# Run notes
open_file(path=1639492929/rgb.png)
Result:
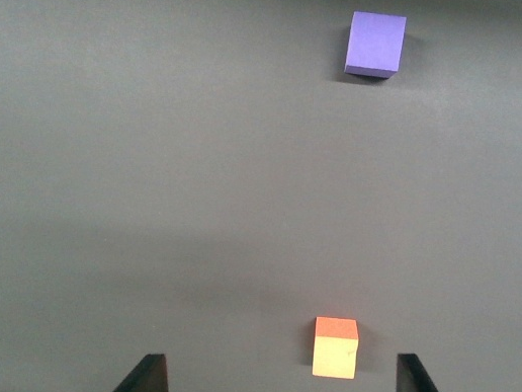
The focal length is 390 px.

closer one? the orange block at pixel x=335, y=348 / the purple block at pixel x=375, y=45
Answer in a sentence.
Of the two, the orange block at pixel x=335, y=348 and the purple block at pixel x=375, y=45, the one nearest the camera is the purple block.

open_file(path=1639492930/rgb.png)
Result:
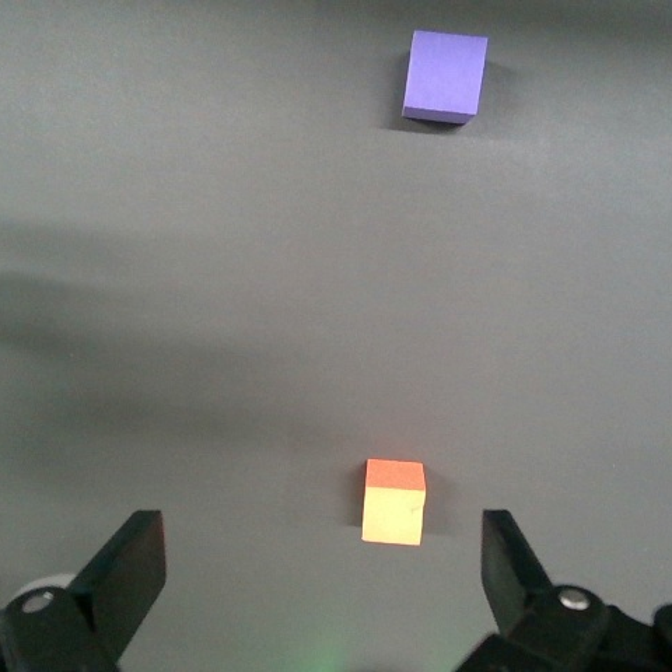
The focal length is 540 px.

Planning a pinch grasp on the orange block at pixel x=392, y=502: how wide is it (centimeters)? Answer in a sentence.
The physical width of the orange block at pixel x=392, y=502 comes out to 6.2 centimeters.

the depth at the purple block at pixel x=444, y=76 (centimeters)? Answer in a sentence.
The purple block at pixel x=444, y=76 lies at roughly 45.5 centimeters from the camera.

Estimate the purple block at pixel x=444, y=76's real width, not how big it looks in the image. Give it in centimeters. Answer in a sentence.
The real-world width of the purple block at pixel x=444, y=76 is close to 6.5 centimeters.

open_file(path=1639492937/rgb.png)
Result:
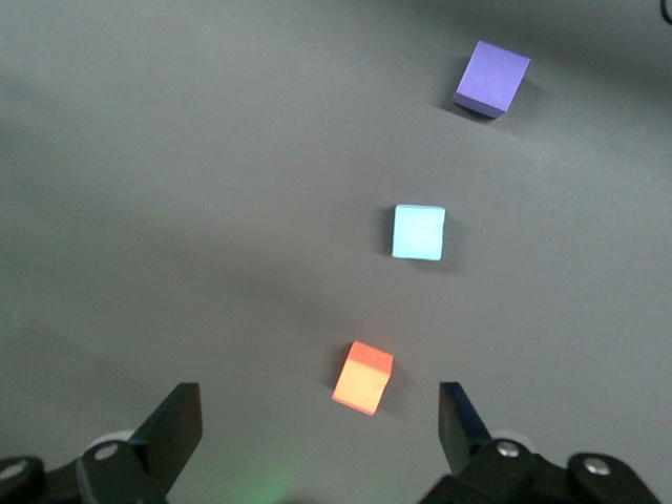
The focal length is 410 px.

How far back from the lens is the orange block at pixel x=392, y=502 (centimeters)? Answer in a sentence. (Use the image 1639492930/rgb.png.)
The orange block at pixel x=392, y=502 is at a depth of 54.4 centimeters.

